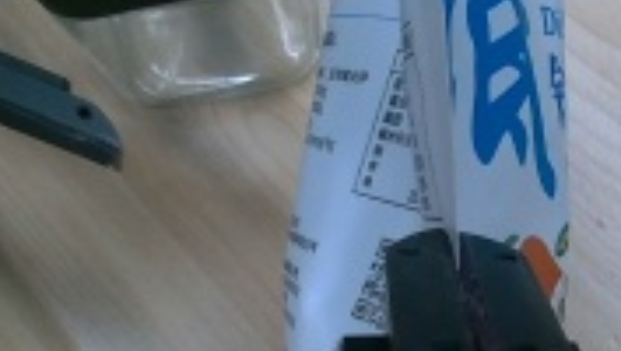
Input: Give me the depth of the pouch at (489,43).
Output: 5.0 inches
Input: Give me the depth of the surface at (247,26).
Output: 9.5 inches
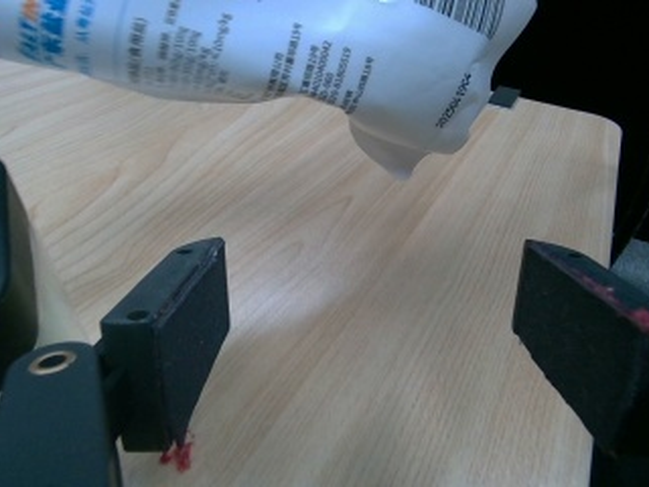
Input: Give me the depth of the surface at (286,335).
Output: 6.7 inches
Input: Give me the depth of the surface at (258,315).
Output: 7.0 inches
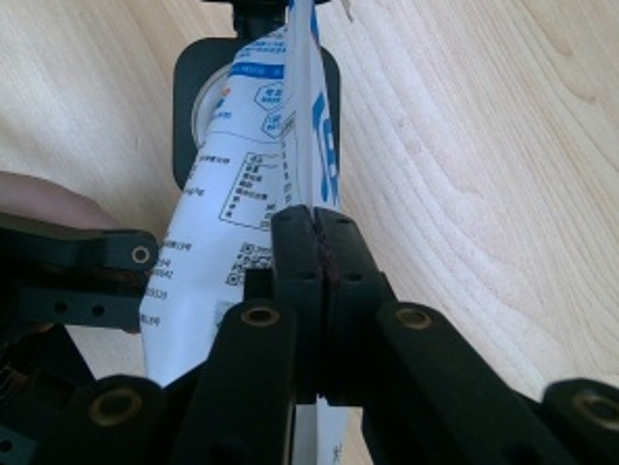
Input: Give me the depth of the white plastic bag at (249,188).
Output: 5.8 inches
Input: Give me the depth of the surface at (169,113).
Output: 10.6 inches
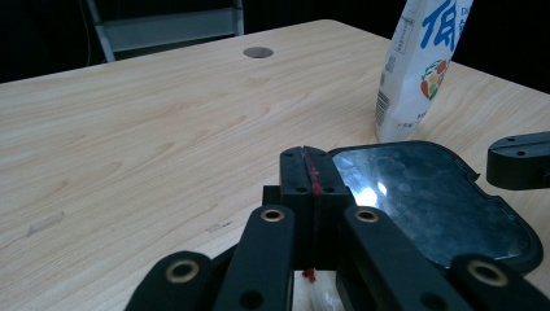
Input: Give me the depth of the printed carton at (420,71).
Output: 9.7 inches
Input: Give me the depth of the surface at (405,171).
Output: 4.4 inches
